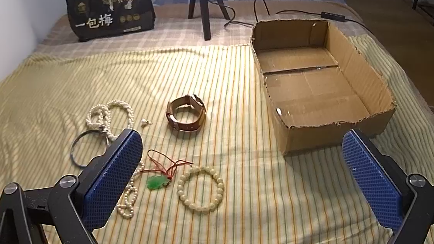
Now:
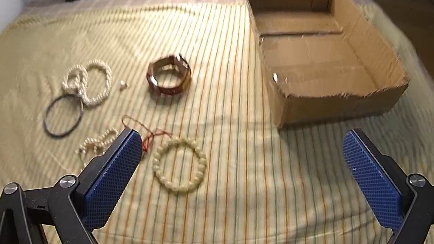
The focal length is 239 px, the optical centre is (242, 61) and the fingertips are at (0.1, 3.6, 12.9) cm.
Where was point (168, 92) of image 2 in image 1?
[187, 129]
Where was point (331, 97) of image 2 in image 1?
[327, 126]
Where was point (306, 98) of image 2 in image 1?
[305, 128]
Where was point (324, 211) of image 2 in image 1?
[326, 221]
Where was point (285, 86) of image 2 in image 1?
[287, 119]
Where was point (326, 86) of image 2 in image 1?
[325, 116]
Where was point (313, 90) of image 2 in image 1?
[313, 120]
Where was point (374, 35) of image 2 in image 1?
[366, 66]
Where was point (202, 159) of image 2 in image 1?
[219, 183]
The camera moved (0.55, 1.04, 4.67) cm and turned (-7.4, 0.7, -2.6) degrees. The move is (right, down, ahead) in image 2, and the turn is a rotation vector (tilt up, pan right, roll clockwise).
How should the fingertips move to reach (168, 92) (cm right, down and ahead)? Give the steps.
In image 1: (187, 129)
Lens distortion: small
Corrected for the turn = (187, 129) rotated by (7.4, -0.7, 2.6) degrees = (183, 94)
Parallax in x = 183 - 168 = 15 px
Pixels from centre = 183 - 242 = -59 px
Depth = (focal length · move right - pixels from centre · move ahead) / parallax = (239 · 0.55 - (-59) · 4.67) / 15 = (131.45 - (-275.53)) / 15 = 406.98 / 15 = 27.1 cm
Right of the camera ≈ -8.7 cm
Down from the camera ≈ 3.7 cm
From the fingertips = (right, down, depth) - fingertips = (-8.7, 3.7, 27.1) - (0.1, 3.6, 12.9) = (-8.8, 0.1, 14.2) cm
Between the fingers? no
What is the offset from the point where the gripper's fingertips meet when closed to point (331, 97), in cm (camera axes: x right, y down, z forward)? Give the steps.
In image 1: (327, 126)
Lens distortion: too large to triangulate
Depth by eye ≈ 21.3 cm
Right of the camera ≈ 8.5 cm
Down from the camera ≈ 3.5 cm
From the fingertips = (right, down, depth) - fingertips = (8.5, 3.5, 21.3) - (0.1, 3.6, 12.9) = (8.4, -0.1, 8.4) cm
Between the fingers? no
